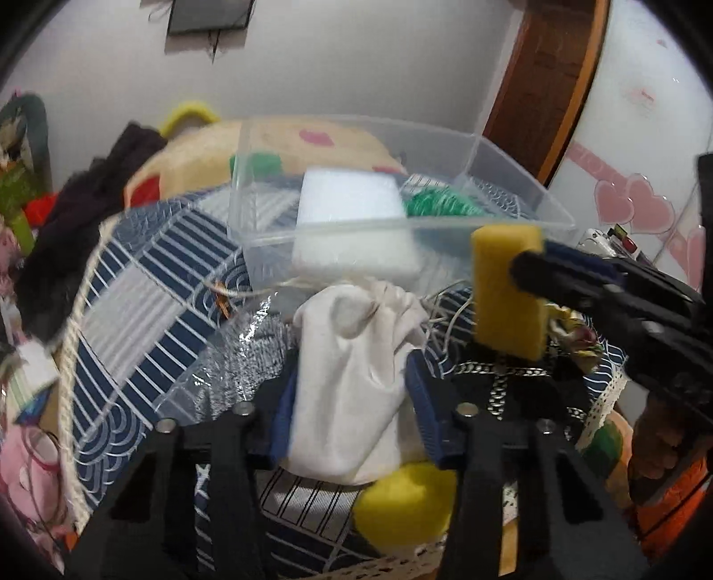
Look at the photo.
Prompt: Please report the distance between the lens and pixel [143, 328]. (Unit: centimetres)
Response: 13.4 centimetres

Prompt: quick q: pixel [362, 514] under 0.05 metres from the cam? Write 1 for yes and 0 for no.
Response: 0

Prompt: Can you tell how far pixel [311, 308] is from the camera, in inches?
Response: 4.3 inches

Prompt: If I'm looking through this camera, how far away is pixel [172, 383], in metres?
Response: 0.120 metres

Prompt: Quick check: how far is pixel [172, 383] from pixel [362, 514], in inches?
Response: 4.6 inches

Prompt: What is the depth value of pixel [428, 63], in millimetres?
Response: 1295 millimetres

